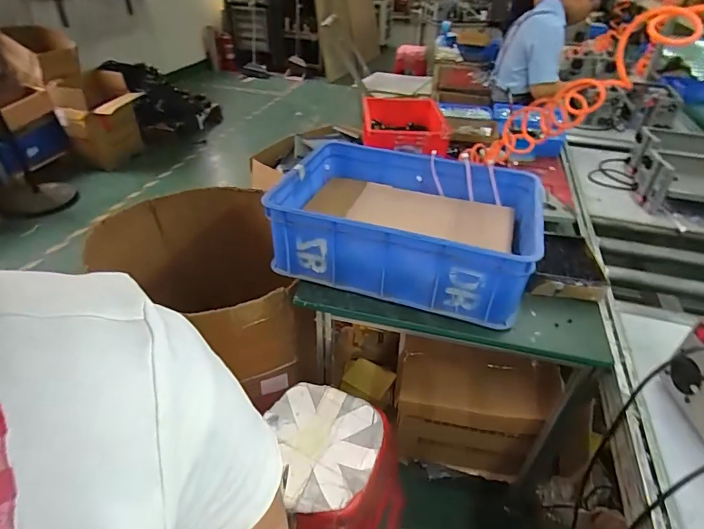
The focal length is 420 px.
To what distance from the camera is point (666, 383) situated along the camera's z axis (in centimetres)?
78.5

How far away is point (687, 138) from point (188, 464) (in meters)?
1.948

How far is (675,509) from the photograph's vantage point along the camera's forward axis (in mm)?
631

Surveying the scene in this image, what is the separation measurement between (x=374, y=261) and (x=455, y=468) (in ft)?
2.680

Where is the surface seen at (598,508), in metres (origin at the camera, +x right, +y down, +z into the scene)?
(0.676, 0.668, 1.148)

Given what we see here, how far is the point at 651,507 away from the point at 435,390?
625 millimetres

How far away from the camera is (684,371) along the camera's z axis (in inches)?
29.99

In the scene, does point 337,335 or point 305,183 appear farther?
point 337,335

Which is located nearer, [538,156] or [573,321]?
[573,321]

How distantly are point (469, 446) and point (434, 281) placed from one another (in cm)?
63.9

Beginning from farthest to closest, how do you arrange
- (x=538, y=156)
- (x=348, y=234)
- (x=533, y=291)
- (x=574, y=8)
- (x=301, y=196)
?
(x=574, y=8)
(x=538, y=156)
(x=301, y=196)
(x=533, y=291)
(x=348, y=234)

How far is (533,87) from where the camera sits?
1938 mm

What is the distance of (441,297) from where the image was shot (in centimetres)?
92.9

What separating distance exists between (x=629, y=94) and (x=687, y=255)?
1223mm

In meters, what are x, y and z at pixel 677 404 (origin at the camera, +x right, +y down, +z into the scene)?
(0.600, 0.257, 0.772)

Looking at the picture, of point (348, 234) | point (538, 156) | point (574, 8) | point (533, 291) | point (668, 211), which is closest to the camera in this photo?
point (348, 234)

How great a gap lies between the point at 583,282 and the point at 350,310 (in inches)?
21.21

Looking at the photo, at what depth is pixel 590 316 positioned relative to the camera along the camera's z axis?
0.970 m

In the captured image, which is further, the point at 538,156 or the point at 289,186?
the point at 538,156

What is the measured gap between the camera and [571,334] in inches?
36.08

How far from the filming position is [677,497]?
0.648 m

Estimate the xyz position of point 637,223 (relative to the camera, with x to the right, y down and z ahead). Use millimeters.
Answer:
(914, -130, 1340)

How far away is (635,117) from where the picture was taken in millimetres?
2009
